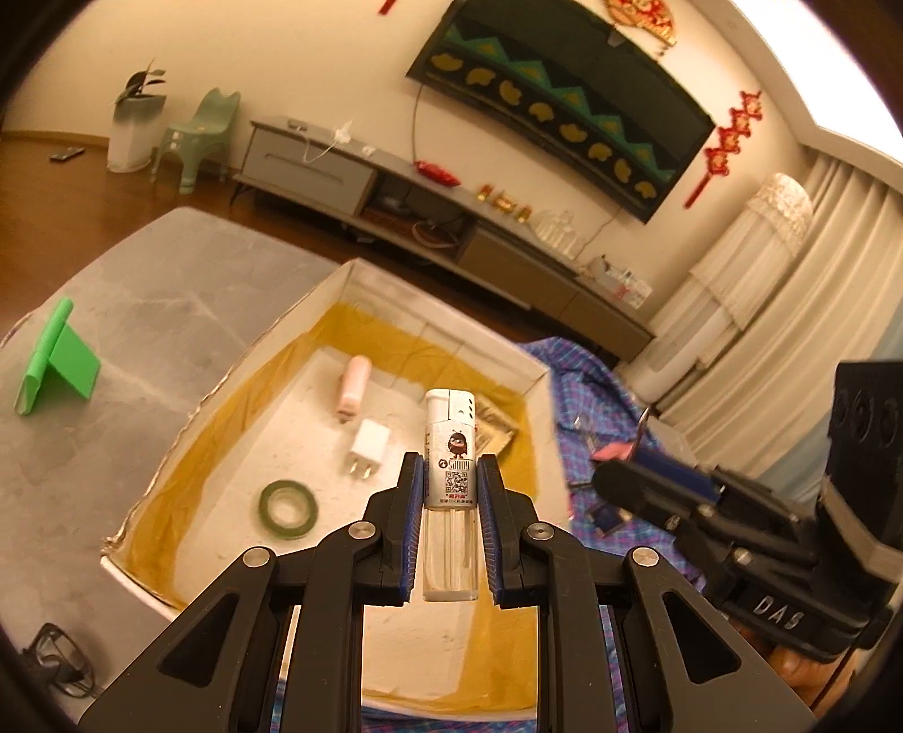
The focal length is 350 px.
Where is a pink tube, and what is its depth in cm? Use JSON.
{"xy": [354, 389], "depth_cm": 31.8}
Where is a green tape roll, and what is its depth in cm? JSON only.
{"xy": [286, 502], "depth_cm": 23.9}
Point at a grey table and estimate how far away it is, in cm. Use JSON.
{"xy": [170, 271], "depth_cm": 32.8}
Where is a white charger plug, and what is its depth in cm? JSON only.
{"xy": [367, 446], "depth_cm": 29.7}
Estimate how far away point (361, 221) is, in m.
1.388
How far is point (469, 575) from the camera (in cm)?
10.3
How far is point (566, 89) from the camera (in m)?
1.116
